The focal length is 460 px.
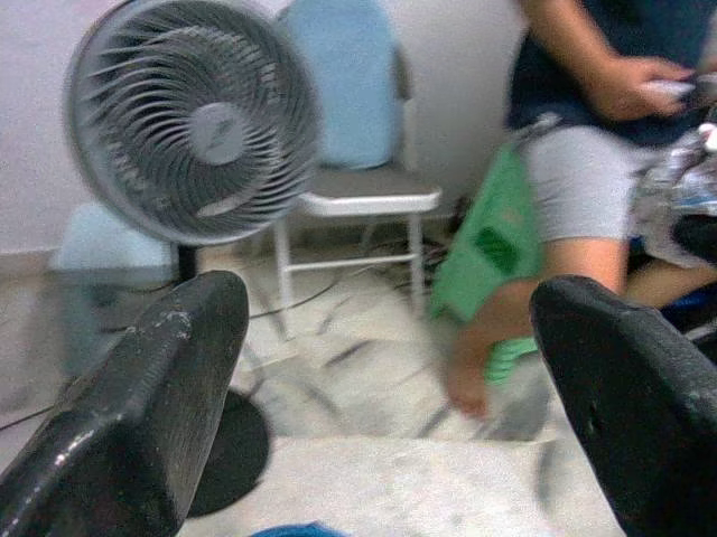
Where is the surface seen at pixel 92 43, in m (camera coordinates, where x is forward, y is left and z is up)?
(0.401, 0.238, 0.201)

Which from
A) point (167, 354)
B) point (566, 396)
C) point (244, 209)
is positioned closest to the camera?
point (167, 354)

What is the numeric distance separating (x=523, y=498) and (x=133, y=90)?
97.5cm

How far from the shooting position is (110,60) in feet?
1.353

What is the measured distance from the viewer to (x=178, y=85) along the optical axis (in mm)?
455

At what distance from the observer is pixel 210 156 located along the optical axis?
48.5cm

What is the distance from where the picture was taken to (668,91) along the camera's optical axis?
79.9 centimetres

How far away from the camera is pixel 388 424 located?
1.017 meters

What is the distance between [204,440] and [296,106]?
19.96 inches

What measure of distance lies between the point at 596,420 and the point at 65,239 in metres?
1.088

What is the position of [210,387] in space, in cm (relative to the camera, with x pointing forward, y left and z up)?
(8.0, 2.7, -2.1)

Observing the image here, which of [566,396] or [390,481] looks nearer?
[566,396]

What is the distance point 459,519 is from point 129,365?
95.6cm

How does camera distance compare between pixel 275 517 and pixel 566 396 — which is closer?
pixel 566 396

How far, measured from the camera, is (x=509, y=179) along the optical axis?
43.47 inches

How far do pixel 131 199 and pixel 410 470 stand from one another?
2.471 feet

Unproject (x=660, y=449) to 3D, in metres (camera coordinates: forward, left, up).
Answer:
(0.062, -0.040, -0.024)

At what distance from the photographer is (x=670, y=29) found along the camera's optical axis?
84.2 centimetres

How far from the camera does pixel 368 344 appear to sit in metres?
1.216

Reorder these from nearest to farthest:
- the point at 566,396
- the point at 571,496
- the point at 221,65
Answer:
1. the point at 566,396
2. the point at 221,65
3. the point at 571,496

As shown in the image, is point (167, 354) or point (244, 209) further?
point (244, 209)

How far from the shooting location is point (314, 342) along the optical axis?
3.890 ft

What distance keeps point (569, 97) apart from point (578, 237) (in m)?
0.294
